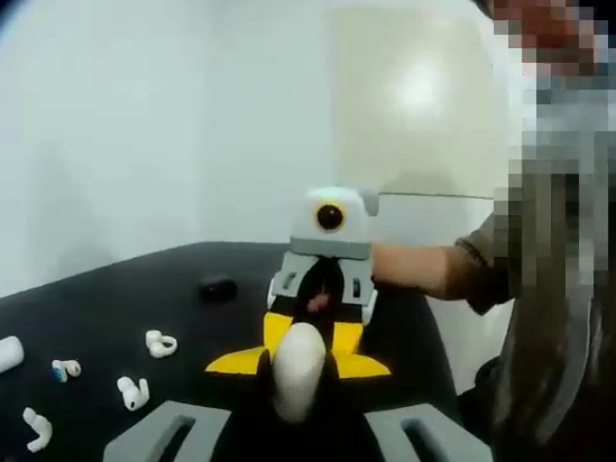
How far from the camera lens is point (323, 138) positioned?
667mm

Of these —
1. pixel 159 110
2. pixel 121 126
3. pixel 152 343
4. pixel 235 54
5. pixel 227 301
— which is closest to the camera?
pixel 152 343

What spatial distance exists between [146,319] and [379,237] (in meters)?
0.60

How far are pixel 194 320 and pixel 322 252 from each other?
0.15m

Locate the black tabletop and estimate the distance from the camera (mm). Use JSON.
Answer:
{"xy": [101, 313], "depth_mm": 199}

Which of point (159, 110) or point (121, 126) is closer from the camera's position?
point (121, 126)

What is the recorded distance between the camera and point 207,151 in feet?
2.56

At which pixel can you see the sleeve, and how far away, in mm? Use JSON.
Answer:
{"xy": [490, 262], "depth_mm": 271}

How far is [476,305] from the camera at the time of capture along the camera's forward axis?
11.76 inches

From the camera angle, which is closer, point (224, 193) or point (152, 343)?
point (152, 343)

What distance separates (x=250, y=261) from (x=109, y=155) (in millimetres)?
499

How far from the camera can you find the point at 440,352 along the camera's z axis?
0.501 ft

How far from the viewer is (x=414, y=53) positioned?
53.8 centimetres

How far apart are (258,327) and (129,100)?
73.4 centimetres

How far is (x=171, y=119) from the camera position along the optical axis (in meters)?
0.66

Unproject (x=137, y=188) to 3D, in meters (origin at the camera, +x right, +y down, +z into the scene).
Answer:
(-0.502, -0.132, 0.563)

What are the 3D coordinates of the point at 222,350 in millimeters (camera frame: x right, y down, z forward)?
(-69, 97, 168)

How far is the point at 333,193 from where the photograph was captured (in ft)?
0.70

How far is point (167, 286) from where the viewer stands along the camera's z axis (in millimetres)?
323
